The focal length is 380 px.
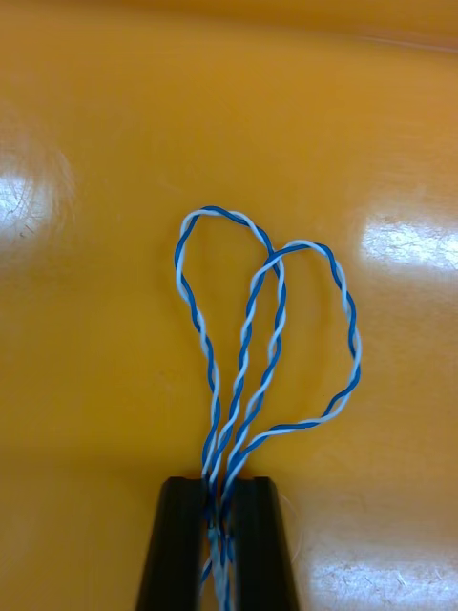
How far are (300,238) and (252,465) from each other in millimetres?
62

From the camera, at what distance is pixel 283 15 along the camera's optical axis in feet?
0.287

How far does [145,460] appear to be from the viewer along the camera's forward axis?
0.101 metres

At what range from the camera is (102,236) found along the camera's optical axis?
94 millimetres

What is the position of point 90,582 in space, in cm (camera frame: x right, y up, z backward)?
(-3.7, -7.9, -10.5)

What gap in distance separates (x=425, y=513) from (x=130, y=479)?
0.083m

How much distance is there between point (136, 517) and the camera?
0.103m

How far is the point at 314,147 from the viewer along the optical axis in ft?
0.302

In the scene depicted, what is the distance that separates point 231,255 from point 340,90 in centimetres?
4.8

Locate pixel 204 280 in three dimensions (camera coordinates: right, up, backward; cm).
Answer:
(-0.4, 0.6, -9.6)

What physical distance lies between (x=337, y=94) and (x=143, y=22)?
49 mm

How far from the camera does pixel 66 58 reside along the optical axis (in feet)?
0.289

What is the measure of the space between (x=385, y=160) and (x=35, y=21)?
90mm

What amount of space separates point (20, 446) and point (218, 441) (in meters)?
0.053

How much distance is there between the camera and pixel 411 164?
0.093 metres

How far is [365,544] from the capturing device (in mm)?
106

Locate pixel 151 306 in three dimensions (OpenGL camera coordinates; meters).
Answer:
(-0.018, 0.000, -0.096)

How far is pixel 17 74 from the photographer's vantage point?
0.088 meters
